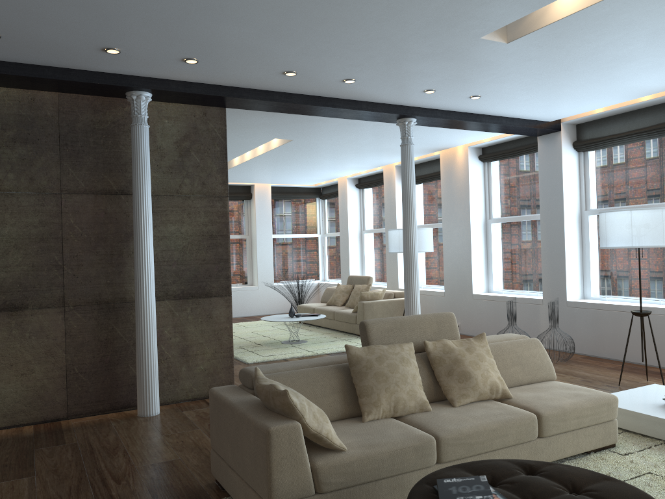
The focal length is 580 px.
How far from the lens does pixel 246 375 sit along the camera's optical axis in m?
3.56

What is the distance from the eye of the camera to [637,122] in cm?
688

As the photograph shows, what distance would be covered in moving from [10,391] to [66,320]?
2.36ft

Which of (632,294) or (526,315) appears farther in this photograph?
(526,315)

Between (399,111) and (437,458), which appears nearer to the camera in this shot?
(437,458)

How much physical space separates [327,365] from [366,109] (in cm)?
330

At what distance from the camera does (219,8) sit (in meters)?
3.69

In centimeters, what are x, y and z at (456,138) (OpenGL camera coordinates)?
(179, 161, -832)

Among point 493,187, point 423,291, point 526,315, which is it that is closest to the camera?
point 526,315

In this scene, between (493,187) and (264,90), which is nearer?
(264,90)

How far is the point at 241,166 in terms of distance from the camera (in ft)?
33.9

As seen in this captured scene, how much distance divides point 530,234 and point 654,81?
3122 mm

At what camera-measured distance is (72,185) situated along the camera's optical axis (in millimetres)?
5150

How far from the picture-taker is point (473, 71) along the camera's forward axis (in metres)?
5.18

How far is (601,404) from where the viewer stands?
12.6ft

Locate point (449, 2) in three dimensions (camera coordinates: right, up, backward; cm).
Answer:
(75, 159, -371)

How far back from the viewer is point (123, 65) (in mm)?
4741

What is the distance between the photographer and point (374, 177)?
12.1 meters

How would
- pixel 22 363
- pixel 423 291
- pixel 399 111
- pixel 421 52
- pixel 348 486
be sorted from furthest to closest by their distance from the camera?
pixel 423 291 → pixel 399 111 → pixel 22 363 → pixel 421 52 → pixel 348 486

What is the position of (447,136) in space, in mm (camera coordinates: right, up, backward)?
(1634, 1606, -8209)

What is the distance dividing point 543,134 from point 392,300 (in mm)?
3487

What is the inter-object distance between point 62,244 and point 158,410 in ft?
5.61

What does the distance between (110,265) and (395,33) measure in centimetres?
322
